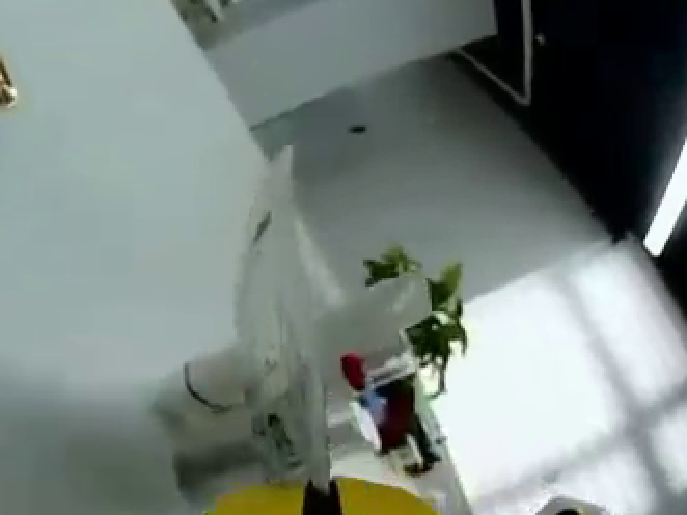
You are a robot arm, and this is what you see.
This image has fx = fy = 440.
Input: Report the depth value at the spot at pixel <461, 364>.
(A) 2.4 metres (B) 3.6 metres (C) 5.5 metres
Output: (A) 2.4 metres
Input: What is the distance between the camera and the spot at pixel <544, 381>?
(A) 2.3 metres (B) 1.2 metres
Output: (A) 2.3 metres
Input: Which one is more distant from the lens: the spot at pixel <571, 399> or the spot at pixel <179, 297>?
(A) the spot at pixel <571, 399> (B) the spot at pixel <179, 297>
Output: (A) the spot at pixel <571, 399>
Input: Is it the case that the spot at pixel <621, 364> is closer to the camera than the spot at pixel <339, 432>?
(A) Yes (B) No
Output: (B) No
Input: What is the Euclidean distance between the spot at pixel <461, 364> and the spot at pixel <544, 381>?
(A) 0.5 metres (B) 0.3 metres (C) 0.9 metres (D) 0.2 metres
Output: (A) 0.5 metres
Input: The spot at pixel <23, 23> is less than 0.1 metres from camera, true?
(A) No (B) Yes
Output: (A) No
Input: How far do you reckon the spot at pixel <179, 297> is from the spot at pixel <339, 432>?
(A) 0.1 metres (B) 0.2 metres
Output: (B) 0.2 metres
